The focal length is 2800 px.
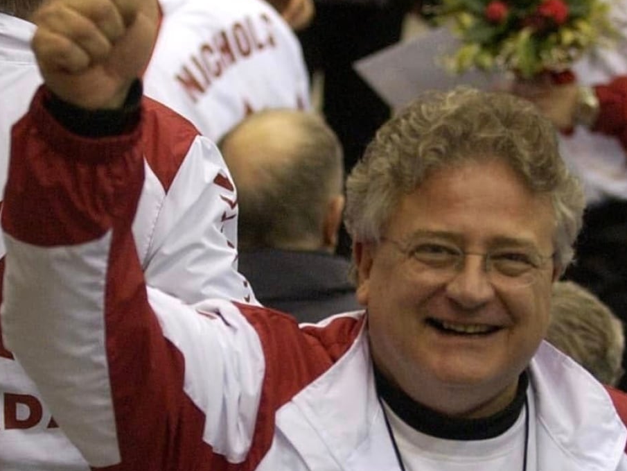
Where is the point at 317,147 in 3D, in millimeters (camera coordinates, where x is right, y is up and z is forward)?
(8, 170, 5397)

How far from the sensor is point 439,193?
333 centimetres

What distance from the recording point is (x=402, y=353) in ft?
10.8

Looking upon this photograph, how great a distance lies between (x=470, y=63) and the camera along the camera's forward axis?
20.9ft

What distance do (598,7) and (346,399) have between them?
9.67 ft

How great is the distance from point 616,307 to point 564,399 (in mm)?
3068

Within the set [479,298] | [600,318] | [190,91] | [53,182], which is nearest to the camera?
[53,182]

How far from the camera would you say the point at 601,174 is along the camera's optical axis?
6443 mm

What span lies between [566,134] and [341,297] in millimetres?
1651

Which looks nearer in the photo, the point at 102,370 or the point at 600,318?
the point at 102,370

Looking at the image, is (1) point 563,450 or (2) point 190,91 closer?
(1) point 563,450

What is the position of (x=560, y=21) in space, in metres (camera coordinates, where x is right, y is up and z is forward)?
(0.54, 0.47, 6.16)

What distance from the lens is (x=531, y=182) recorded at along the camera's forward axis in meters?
3.36

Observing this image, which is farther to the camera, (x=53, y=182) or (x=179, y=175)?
(x=179, y=175)

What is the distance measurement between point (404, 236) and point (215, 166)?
1.25 ft

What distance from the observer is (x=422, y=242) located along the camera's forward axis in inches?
130

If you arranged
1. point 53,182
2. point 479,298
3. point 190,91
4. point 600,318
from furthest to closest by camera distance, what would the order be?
1. point 190,91
2. point 600,318
3. point 479,298
4. point 53,182

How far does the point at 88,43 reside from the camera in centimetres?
239

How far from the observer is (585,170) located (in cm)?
648

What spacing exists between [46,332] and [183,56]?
11.7 ft

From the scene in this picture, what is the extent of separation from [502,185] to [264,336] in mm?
340

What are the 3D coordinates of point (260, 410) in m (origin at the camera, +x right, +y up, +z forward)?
(-0.06, -0.20, 3.18)

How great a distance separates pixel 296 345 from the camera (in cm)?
336
